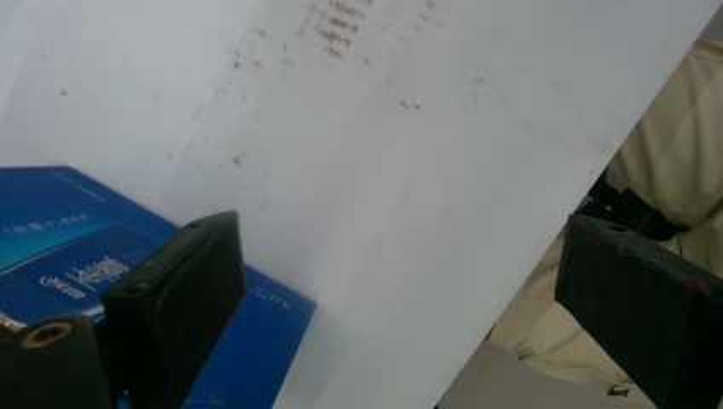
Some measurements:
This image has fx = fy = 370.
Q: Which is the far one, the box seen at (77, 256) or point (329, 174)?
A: point (329, 174)
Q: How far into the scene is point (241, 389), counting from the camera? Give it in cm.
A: 18.5 centimetres
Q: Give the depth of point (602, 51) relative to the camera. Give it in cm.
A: 28.4 centimetres
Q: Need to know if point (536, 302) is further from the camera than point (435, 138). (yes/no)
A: yes
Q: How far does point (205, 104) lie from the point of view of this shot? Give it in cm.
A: 28.8 centimetres
